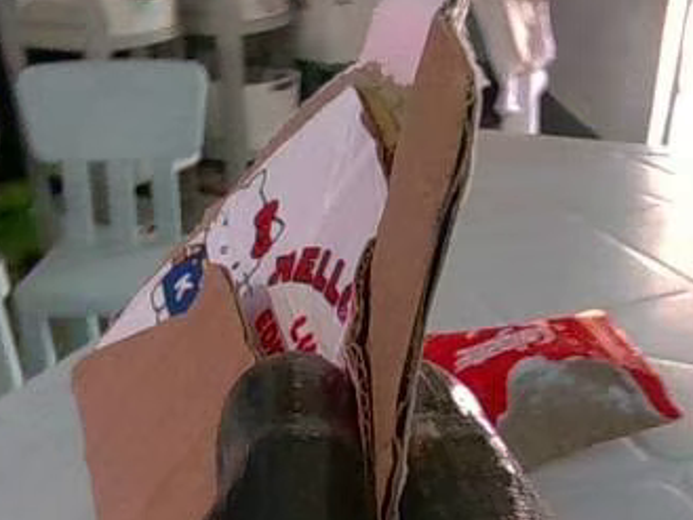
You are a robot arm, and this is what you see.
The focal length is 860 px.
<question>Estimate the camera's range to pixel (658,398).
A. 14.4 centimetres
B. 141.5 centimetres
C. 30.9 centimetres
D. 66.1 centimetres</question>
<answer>C</answer>
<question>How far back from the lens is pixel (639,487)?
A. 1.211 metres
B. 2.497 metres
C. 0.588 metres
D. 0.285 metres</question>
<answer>D</answer>
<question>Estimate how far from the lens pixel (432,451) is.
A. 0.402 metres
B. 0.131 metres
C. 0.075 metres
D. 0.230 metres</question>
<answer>C</answer>
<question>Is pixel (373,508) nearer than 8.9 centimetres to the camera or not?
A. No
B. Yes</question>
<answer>B</answer>
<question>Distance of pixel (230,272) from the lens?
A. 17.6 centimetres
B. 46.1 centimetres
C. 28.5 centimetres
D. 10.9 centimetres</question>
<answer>A</answer>
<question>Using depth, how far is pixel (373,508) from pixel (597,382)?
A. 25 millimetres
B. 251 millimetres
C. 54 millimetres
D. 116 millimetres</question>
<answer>B</answer>
